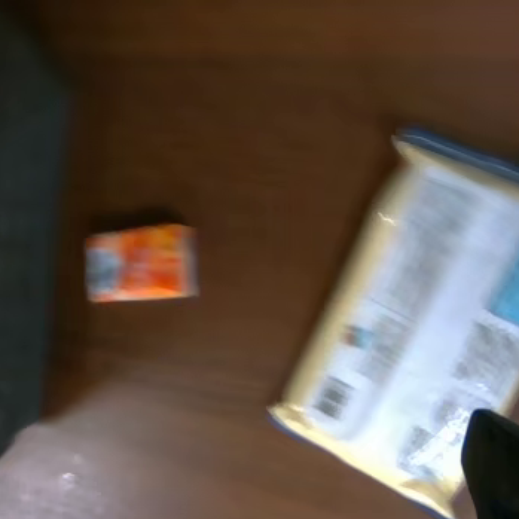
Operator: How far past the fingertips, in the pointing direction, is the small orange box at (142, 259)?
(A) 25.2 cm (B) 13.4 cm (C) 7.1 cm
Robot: A
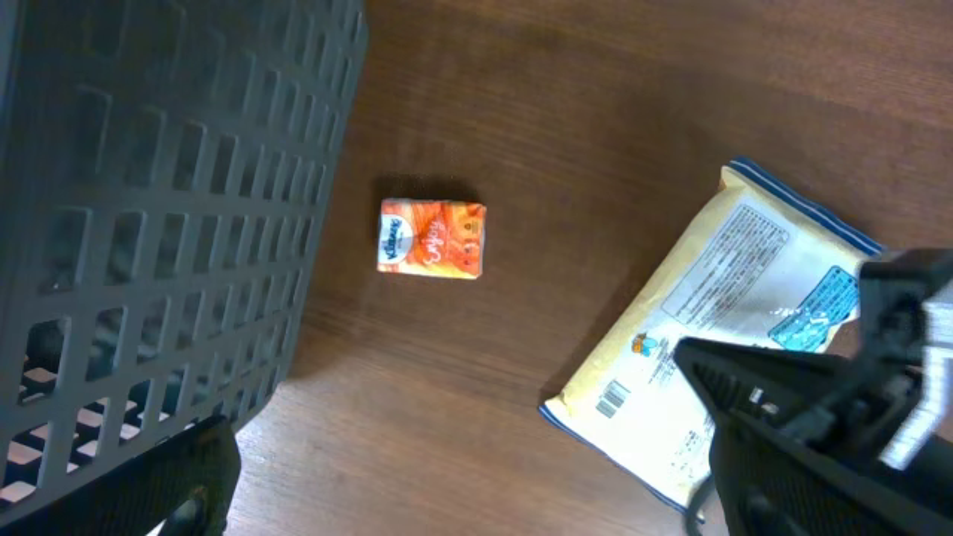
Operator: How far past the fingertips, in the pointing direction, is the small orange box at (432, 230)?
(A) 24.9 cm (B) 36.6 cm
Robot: A
